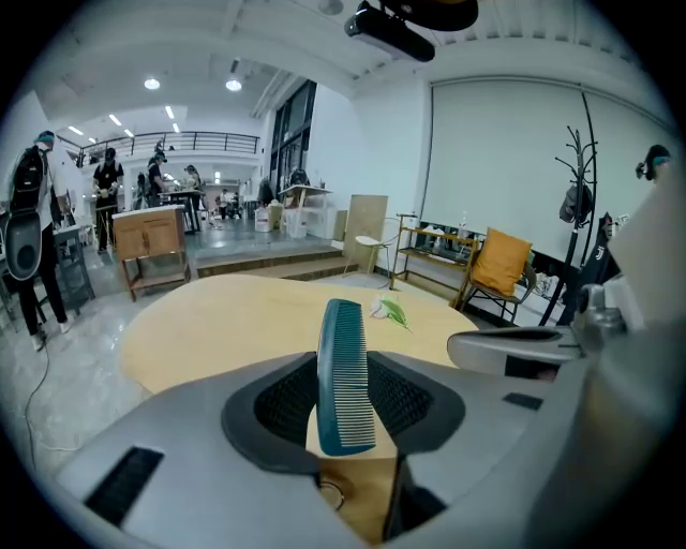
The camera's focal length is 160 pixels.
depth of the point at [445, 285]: 4.7 feet
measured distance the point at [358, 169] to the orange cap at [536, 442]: not in the image
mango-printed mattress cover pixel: no mango-printed mattress cover visible
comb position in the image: [343, 376]
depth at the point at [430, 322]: 1.4 feet
